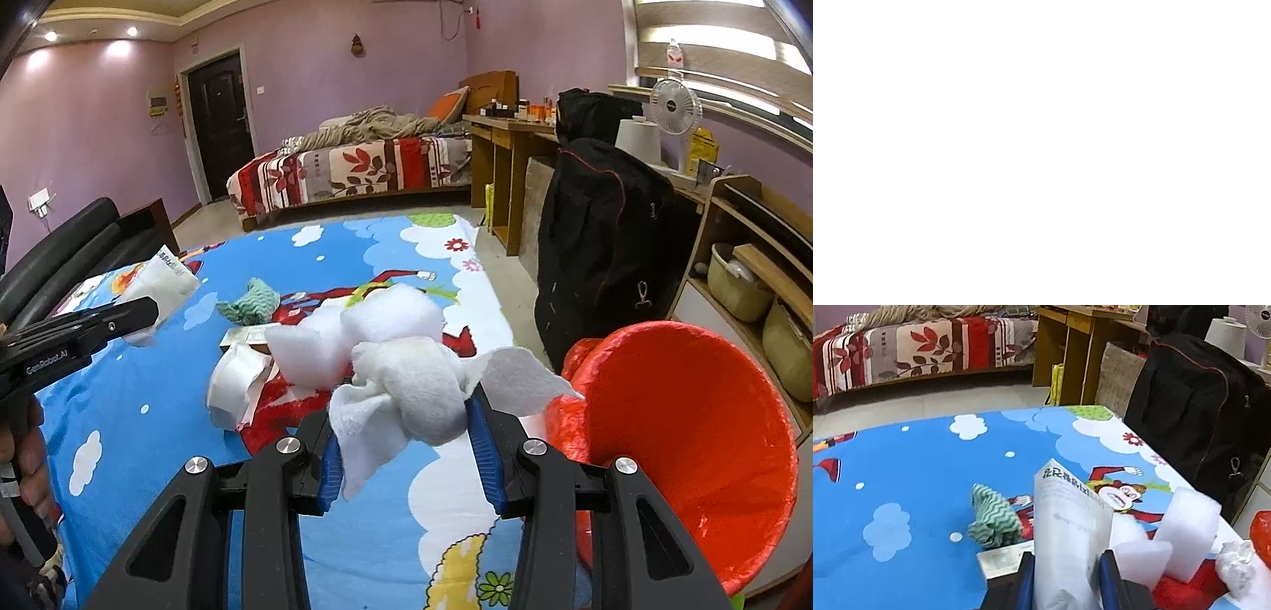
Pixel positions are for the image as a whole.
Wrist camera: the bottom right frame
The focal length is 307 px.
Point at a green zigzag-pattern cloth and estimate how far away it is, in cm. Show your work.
Location: (993, 520)
Edge pixels: (974, 516), (1018, 516)
Apparent size = 1018 - 974 = 44 px
Real size ~ 4.0 cm
Distance = focal length * real size / apparent size = 307 * 4.0 / 44 = 27.9 cm
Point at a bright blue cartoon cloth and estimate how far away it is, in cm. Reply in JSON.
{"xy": [822, 547], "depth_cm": 23.9}
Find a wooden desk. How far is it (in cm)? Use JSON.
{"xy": [1084, 329], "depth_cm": 143.3}
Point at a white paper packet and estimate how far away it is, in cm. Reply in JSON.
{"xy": [1070, 552], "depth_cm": 11.0}
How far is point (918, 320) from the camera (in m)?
2.114
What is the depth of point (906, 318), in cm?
203.8
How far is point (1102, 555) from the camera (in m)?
0.117
